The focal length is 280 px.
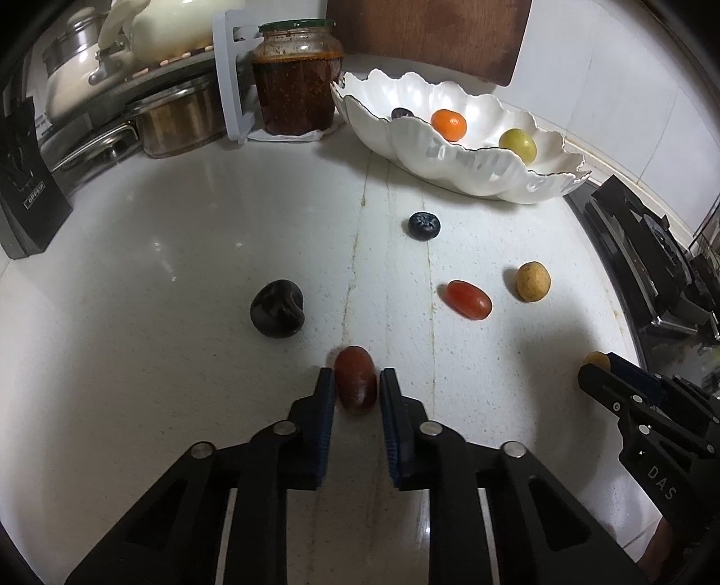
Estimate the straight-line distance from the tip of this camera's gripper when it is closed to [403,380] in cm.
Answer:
2.3

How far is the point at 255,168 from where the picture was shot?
0.755 feet

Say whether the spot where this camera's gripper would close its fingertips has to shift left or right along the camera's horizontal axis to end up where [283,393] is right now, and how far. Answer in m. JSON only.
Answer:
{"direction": "left", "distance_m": 0.034}

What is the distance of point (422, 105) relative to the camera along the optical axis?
0.303 meters

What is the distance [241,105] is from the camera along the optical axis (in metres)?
0.222

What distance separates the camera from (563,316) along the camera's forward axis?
6.28 inches

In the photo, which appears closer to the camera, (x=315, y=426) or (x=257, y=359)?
(x=315, y=426)

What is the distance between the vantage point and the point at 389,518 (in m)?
0.094

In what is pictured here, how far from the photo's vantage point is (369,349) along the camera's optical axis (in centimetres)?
13.9

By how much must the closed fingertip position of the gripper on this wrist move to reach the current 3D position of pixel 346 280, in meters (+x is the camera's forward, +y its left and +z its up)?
(0.032, 0.006, 0.050)

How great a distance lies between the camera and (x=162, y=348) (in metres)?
0.129

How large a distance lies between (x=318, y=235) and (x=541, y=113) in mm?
446

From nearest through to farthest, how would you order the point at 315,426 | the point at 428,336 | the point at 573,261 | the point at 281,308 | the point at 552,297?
the point at 315,426 < the point at 281,308 < the point at 428,336 < the point at 552,297 < the point at 573,261

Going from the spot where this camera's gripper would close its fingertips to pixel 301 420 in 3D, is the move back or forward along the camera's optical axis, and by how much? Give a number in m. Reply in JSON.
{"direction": "back", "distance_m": 0.046}

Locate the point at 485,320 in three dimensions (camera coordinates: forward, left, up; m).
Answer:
(0.153, -0.078, -0.009)

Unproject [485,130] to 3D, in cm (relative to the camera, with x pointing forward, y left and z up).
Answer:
(30.2, -18.2, 24.7)

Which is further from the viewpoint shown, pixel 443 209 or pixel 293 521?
pixel 443 209

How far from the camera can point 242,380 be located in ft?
0.410

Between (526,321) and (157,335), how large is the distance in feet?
0.755

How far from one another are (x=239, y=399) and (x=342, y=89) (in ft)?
0.948

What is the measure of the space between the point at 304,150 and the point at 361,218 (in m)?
0.130

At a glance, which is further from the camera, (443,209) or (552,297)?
(443,209)

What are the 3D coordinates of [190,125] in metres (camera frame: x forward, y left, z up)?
(0.233, 0.199, 0.215)

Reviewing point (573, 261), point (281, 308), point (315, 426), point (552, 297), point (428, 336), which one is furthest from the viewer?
point (573, 261)

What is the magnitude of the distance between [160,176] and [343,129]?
225 mm

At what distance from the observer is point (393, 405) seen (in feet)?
0.302

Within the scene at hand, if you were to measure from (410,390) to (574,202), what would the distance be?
1.104 feet
